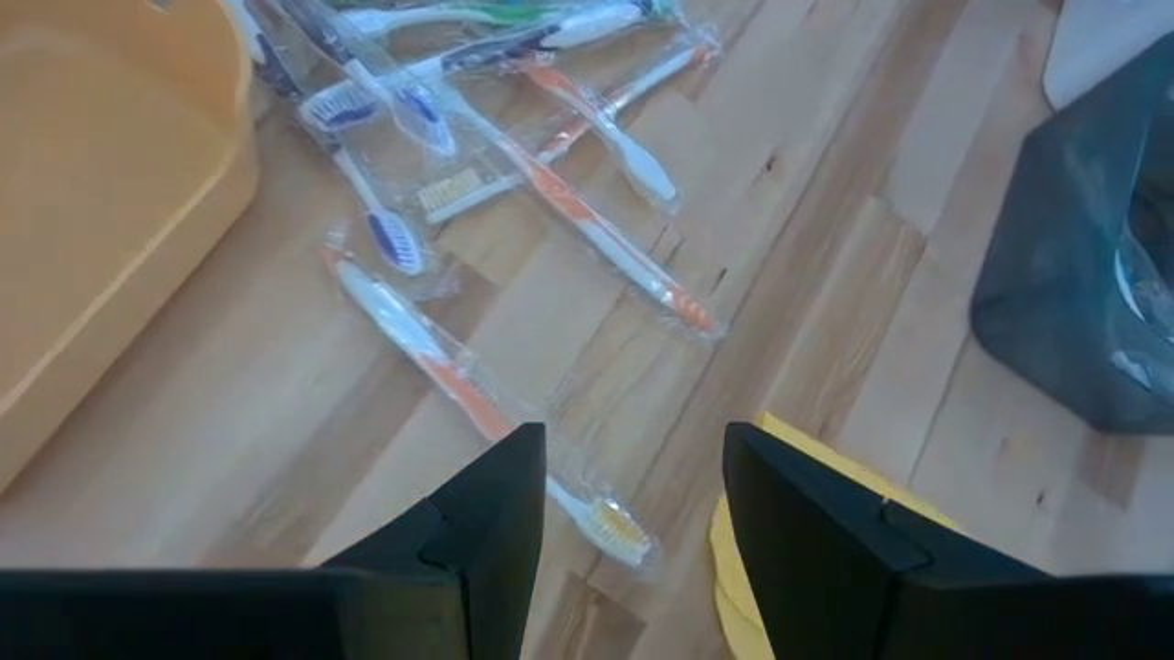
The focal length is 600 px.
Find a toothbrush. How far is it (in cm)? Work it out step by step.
Pixel: (650, 180)
Endpoints: (544, 67), (678, 208)
Apparent size = √((678 − 544)² + (208 − 67)²) = 195 px
Actual size ≈ 9.6 cm
Depth = focal length × actual size / apparent size = 600 × 9.6 / 195 = 29.5 cm
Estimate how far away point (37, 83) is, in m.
0.23
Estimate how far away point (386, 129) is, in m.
0.26
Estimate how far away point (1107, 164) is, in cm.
30.7
